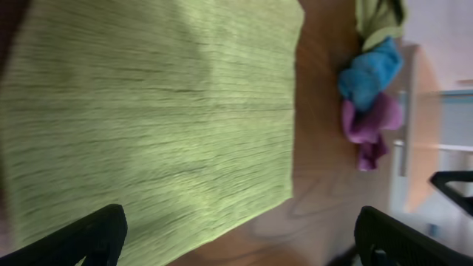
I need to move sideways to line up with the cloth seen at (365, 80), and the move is 23.6 centimetres to the right.
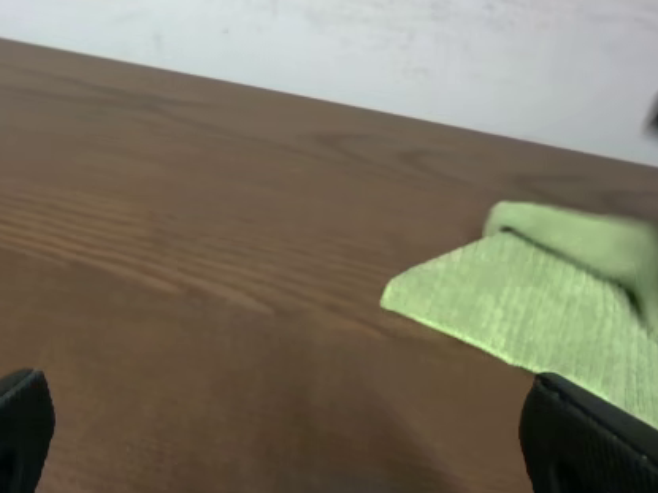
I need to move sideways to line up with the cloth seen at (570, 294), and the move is 21.5 centimetres to the right.
